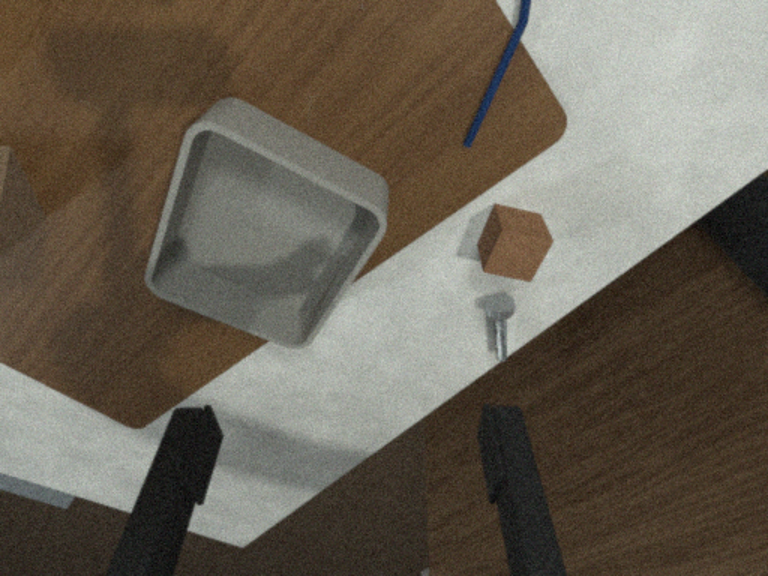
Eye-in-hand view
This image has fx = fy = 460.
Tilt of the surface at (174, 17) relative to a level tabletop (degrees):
0 deg
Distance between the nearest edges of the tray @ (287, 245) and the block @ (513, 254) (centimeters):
5.9 cm
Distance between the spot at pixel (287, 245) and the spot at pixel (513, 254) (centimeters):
13.2 cm
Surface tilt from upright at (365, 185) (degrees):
0 deg
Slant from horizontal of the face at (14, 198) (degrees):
90 deg
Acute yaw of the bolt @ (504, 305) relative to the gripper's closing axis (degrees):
80 deg
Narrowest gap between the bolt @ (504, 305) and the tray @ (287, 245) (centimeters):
8.8 cm
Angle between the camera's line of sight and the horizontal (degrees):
51 deg
